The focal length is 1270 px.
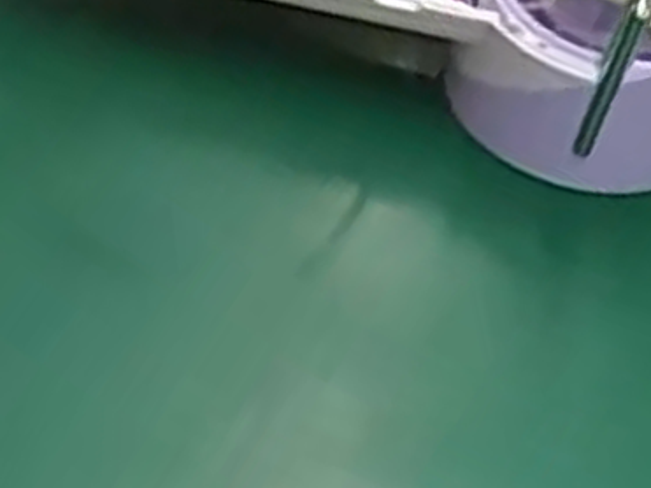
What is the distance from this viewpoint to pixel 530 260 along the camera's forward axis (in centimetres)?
31.1

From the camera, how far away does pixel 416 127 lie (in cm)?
28.6

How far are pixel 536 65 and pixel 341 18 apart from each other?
1.78 inches

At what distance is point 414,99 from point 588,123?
0.123 feet

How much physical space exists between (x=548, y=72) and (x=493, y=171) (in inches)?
1.18

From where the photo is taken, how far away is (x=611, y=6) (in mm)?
266

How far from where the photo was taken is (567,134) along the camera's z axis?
0.275 metres

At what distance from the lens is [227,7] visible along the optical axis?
0.959 ft

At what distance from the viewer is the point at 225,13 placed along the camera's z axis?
0.294 metres

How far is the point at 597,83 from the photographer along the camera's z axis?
0.851 ft

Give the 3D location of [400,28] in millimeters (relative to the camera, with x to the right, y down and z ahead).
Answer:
(16, -46, 281)

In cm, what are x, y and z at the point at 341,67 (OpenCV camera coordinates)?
(0.3, -4.0, 29.2)

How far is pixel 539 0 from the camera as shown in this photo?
27.3 cm

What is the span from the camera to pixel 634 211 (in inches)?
11.55

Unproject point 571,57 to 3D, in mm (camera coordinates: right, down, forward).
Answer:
(48, -37, 263)
